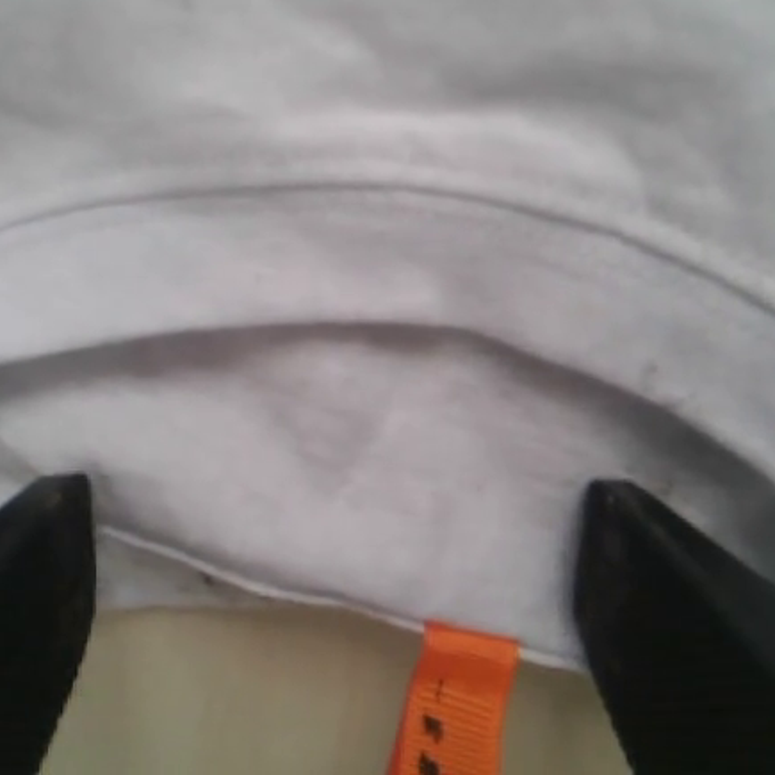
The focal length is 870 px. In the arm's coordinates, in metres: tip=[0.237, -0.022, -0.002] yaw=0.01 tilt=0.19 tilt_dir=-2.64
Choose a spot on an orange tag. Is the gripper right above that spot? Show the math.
Orange tag: at (455, 704)
Where the gripper would land: (346, 541)
Error right in the image: about 0.017 m
Error up in the image: about -0.015 m
Image right, in the arm's axes = (cos(yaw), sin(yaw)) = (cos(0.01), sin(0.01)) = (1.000, 0.010)
Image up, in the arm's axes = (-sin(yaw), cos(yaw)) = (-0.010, 1.000)
Move = error right * image right + error up * image up = 0.017 * (1.000, 0.010) + (-0.015) * (-0.010, 1.000) = (0.017, -0.015) m
New position = tip + move = (0.237, -0.022) + (0.017, -0.015) = (0.254, -0.037) m
Length of the move = sqrt(0.017^2 + (-0.015)^2) = 0.023 m
Lined up (within 0.02 m)? 0.023 >= 0.02, so no
